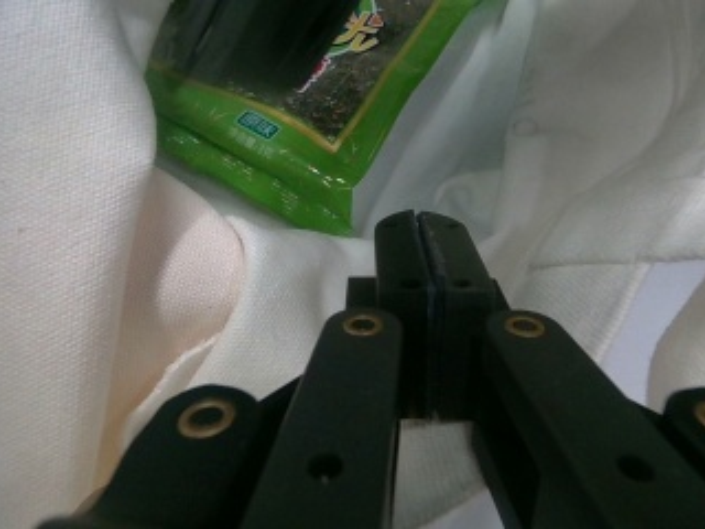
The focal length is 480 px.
- Looking at this photo, what's the depth of the green packet at <294, 100>? If something is missing from the image, reply 'none'.
- 16.0 cm
- Depth ordering question: pixel <529, 115> in front of pixel <611, 320> relative to the camera? True or false?
- false
